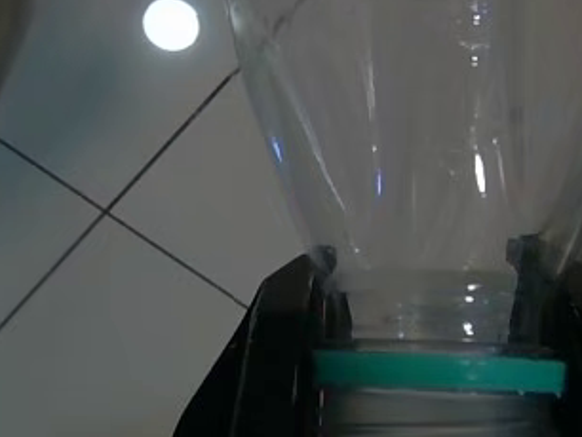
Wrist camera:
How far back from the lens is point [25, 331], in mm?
806 mm.

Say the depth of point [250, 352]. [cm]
8.7 cm.

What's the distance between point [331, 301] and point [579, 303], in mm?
29 mm.

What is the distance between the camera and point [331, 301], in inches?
3.7 in.

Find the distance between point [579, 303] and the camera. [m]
0.086 m.

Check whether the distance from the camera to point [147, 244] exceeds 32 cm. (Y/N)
Y.

